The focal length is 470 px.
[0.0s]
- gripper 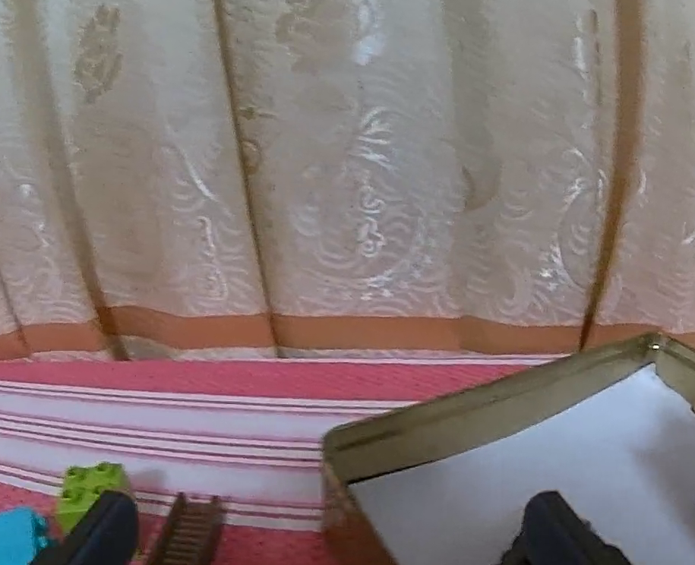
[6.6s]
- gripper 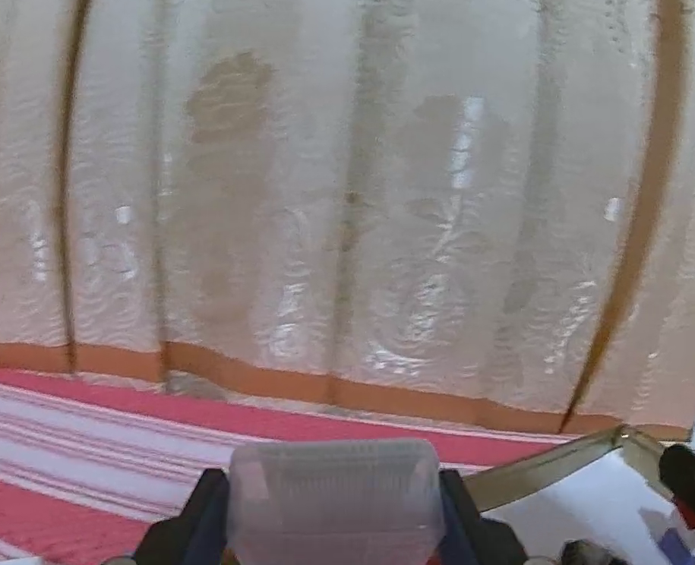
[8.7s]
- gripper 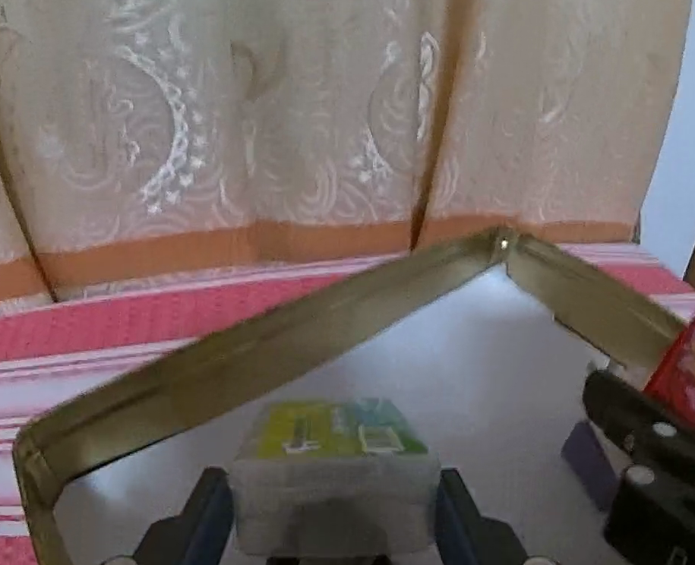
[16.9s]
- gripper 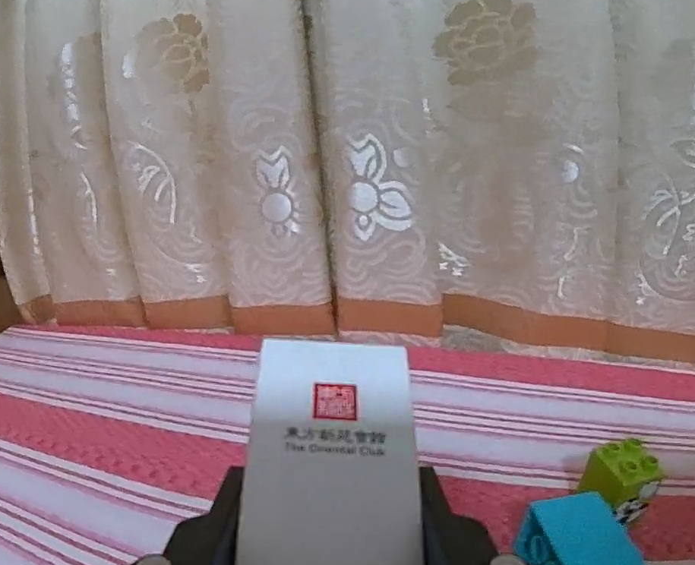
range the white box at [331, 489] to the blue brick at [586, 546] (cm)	12.9
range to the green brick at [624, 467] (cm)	18.2
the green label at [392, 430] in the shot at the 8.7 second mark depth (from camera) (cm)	12.2
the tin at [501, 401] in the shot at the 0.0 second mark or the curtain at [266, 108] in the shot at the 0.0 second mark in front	tin
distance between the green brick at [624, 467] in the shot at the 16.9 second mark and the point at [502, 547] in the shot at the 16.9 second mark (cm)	7.2
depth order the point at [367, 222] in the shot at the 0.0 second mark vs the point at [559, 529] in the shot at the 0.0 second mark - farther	point at [367, 222] in the shot at the 0.0 second mark
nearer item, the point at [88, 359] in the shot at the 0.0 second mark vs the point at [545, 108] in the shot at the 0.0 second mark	point at [545, 108] in the shot at the 0.0 second mark
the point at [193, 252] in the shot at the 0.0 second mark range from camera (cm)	33.8
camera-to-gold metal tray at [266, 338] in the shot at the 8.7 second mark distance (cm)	19.2
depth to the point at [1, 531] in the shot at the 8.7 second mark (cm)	13.4
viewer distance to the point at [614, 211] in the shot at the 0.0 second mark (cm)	33.2
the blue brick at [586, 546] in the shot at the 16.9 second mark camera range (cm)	14.7
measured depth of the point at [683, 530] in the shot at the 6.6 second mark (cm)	25.4
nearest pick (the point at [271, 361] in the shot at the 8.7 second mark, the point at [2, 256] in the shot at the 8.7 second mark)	point at [271, 361] in the shot at the 8.7 second mark
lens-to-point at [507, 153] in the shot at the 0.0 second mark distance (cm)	33.0
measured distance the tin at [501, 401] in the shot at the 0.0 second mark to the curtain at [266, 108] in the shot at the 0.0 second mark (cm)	25.2
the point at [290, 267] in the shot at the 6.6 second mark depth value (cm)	37.4
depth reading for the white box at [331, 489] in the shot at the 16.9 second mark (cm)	9.3
